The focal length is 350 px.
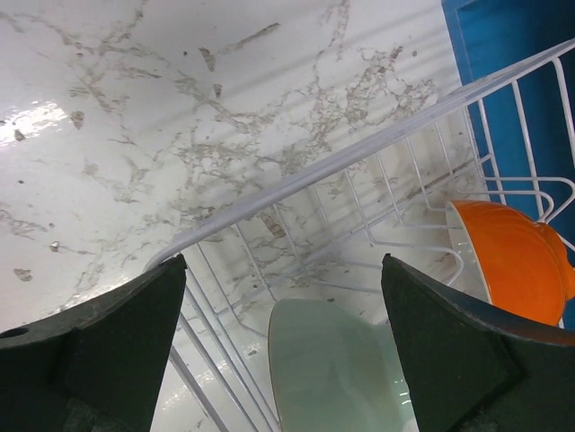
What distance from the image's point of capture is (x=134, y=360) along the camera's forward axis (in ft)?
0.332

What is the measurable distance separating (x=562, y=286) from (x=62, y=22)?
0.346 m

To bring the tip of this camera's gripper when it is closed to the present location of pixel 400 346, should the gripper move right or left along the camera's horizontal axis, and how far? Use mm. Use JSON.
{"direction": "right", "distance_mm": 43}

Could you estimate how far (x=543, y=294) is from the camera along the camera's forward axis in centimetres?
21.6

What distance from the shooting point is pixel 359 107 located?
11.07 inches

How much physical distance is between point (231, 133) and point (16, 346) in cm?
20.6

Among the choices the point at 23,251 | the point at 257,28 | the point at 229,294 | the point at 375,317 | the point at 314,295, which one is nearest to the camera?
the point at 23,251

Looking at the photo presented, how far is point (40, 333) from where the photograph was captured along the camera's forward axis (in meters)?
0.074

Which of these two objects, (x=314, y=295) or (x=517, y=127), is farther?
(x=517, y=127)

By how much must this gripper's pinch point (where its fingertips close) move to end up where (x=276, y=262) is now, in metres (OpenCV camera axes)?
(-0.006, 0.015, 0.130)

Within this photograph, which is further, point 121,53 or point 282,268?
point 282,268

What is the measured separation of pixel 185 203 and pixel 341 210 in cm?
12.5

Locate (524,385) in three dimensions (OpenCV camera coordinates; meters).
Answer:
(0.042, 0.030, 0.061)

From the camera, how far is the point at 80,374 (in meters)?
0.075

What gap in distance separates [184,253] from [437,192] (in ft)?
0.753

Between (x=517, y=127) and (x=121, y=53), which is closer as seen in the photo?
(x=121, y=53)

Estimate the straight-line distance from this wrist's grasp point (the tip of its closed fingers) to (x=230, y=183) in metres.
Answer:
0.122

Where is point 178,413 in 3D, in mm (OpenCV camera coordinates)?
(-84, 153, 272)

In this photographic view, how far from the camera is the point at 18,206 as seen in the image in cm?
21.4

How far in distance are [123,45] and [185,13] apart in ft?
0.147

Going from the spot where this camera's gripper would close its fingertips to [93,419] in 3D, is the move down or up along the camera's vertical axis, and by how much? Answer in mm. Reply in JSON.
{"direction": "down", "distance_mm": 26}

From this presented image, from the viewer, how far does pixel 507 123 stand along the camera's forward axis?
32.1cm

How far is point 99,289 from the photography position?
0.779 ft

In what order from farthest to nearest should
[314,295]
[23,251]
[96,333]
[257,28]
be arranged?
[314,295]
[257,28]
[23,251]
[96,333]

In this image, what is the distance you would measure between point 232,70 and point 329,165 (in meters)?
0.099

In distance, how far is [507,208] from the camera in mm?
241

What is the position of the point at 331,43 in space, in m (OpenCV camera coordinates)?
(0.034, -0.131, 0.264)
